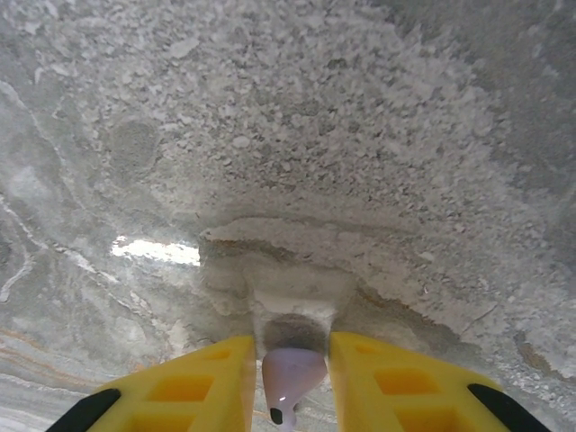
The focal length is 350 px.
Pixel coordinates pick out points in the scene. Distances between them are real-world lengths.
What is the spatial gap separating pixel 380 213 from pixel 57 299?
88 millimetres

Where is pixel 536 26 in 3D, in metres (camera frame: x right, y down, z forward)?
(0.043, -0.033, 0.060)

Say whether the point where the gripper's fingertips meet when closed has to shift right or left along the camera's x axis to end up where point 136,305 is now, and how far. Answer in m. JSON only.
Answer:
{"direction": "left", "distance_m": 0.042}

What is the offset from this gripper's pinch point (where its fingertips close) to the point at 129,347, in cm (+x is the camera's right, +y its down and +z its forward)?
(-4.7, 0.2, 0.6)

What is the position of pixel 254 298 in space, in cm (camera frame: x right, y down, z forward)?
(-0.9, 2.1, 8.9)

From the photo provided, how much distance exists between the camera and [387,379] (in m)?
0.071

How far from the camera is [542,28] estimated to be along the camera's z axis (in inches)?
2.37

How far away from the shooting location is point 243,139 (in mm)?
72

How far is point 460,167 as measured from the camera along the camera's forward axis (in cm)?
7.1

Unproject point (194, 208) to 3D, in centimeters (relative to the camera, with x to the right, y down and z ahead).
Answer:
(-2.1, -0.2, 8.0)

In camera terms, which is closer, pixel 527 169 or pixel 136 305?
pixel 527 169

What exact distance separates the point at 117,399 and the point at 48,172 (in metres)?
0.052

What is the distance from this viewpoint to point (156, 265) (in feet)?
0.286

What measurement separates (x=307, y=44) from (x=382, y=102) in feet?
0.058

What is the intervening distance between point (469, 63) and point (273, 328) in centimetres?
7.4

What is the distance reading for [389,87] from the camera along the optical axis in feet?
0.217

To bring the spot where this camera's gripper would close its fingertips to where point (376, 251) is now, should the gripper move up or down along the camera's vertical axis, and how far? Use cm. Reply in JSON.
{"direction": "up", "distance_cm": 2.7}

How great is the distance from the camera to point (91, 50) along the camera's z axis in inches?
2.68

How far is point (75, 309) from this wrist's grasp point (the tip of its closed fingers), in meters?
0.060

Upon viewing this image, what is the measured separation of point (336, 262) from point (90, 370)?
8.2cm

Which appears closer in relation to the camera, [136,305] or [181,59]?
[181,59]

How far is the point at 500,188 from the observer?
0.236ft

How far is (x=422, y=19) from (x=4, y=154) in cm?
9.2

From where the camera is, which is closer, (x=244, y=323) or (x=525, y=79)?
(x=525, y=79)

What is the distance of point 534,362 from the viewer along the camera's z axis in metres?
0.089
